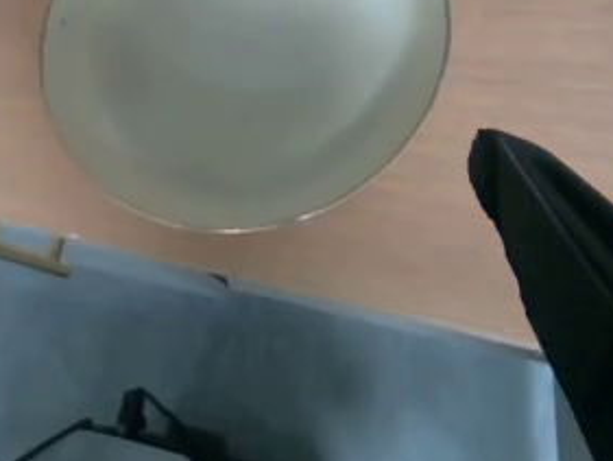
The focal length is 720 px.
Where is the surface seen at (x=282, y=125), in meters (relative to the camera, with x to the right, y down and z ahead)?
(-0.010, -0.040, 0.272)

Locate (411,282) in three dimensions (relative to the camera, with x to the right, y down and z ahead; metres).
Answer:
(0.034, 0.017, 0.257)

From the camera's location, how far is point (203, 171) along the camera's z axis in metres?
0.268

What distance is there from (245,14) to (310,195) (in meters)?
0.082

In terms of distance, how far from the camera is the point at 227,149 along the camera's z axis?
271mm

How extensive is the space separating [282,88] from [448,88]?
0.197 ft

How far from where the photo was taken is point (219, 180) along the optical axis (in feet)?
0.875

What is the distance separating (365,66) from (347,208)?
5.5 cm

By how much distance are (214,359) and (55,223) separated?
0.751 meters

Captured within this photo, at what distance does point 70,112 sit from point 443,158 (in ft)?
0.457

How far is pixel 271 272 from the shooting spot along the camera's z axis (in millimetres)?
259

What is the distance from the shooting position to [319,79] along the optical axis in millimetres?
275

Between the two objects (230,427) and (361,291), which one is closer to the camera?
(361,291)

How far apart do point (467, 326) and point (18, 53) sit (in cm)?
21.0

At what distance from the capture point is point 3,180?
0.276m

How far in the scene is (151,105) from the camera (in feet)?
0.905

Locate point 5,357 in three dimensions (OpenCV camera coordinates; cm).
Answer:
(-45.3, 19.5, 103.3)

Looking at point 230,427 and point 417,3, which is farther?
point 230,427

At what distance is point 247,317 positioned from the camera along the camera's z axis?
3.289 ft

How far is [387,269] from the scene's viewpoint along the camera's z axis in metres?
0.259

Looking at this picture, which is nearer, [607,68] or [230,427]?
[607,68]
